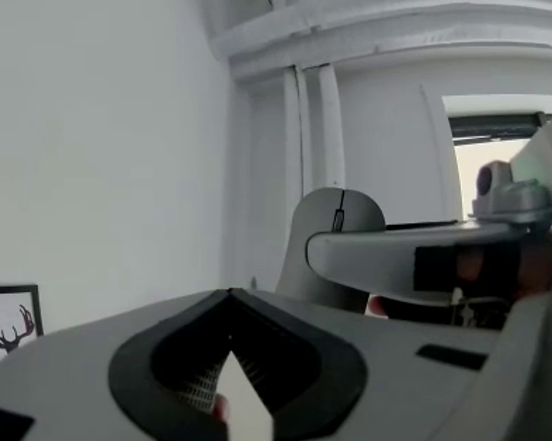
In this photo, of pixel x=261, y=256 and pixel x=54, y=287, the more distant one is pixel x=261, y=256.
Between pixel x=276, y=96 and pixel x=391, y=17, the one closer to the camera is pixel x=391, y=17.
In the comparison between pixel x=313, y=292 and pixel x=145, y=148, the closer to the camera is pixel x=313, y=292.
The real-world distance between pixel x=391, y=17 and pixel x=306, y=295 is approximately 1.276 metres.
